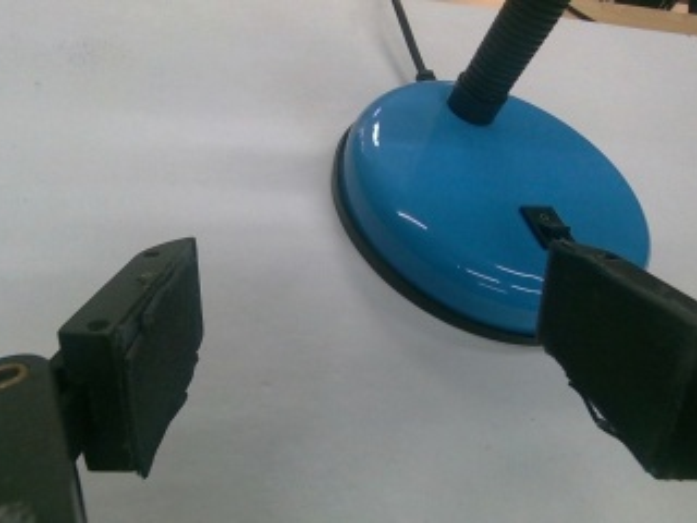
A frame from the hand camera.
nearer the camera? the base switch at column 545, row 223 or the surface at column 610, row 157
the base switch at column 545, row 223
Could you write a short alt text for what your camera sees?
Two black gripper jaws in front of a glossy blue round base with a black ribbed neck on a pale surface.
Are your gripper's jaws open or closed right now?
They are open.
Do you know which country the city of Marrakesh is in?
Marrakesh is in Morocco.
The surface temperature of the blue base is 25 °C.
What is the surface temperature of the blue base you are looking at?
The blue base's surface temperature is 25 °C.
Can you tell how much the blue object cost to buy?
No, I can't tell its price from a photo.
